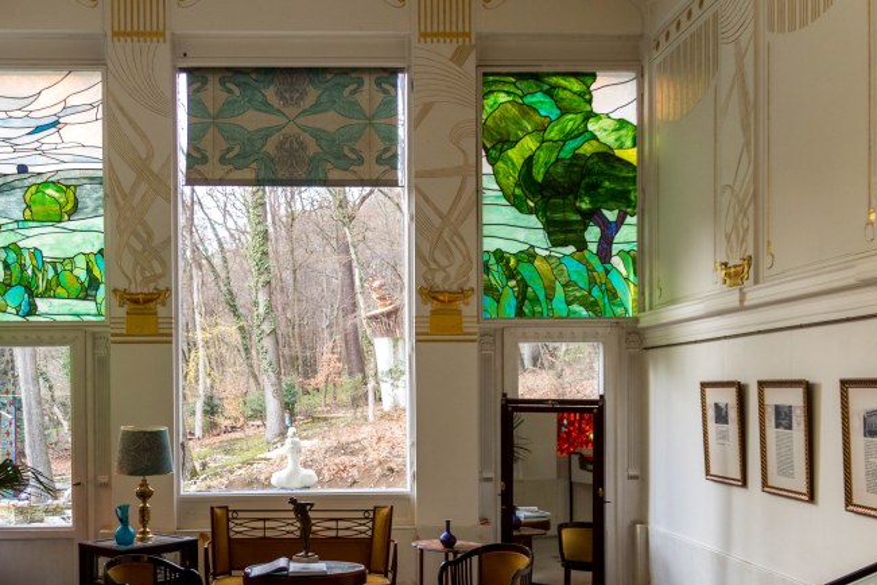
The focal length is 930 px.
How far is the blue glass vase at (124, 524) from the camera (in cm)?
753.3
